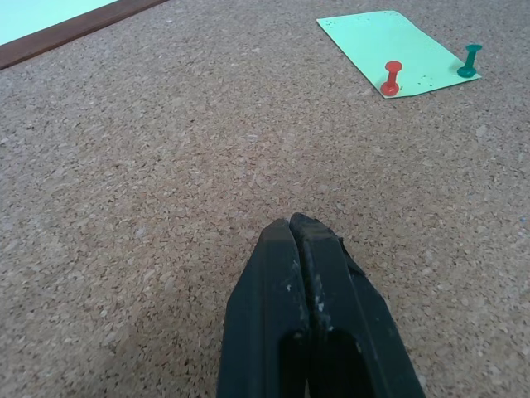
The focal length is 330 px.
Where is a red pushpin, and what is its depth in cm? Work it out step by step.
Location: (392, 76)
Endpoints: (388, 95), (393, 61)
Size in pixels = √((393 − 388)² + (95 − 61)²) = 34 px
Actual size ≈ 1.4 cm
Distance from the camera = focal length × actual size / size in pixels = 330 × 1.4 / 34 = 13.6 cm
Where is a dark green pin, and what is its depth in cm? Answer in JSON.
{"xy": [470, 60], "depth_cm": 15.2}
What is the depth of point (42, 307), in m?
0.093
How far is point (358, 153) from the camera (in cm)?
12.7
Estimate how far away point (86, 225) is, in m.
0.108
